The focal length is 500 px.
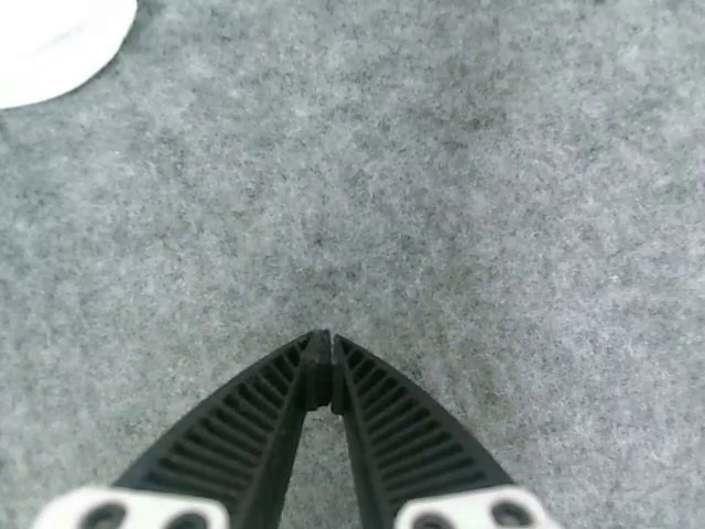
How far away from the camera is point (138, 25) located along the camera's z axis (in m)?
0.142

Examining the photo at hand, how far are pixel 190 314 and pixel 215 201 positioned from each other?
32 millimetres

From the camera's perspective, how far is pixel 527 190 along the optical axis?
144mm

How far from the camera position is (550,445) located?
0.137m

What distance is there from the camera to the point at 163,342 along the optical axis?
13.4 cm

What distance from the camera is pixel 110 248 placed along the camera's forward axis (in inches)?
5.33

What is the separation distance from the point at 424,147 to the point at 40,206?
4.22 inches

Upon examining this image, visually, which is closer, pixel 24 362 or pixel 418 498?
pixel 418 498

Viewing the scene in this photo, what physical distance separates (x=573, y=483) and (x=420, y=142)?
0.340ft

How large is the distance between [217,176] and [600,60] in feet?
0.387

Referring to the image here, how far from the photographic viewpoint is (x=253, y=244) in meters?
0.138

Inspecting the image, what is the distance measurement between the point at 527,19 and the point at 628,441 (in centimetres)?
12.5

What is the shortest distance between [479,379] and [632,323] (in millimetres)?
47

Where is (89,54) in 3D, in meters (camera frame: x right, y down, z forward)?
(-0.076, -0.059, 0.139)

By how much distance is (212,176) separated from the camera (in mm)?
139

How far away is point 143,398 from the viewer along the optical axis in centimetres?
13.2

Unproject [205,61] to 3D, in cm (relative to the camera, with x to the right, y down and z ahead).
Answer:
(-4.5, -5.8, 14.2)

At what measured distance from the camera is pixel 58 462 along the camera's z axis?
0.424ft

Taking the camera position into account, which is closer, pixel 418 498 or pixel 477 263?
pixel 418 498

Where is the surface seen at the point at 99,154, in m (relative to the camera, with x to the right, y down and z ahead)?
(-0.073, -0.031, 0.138)
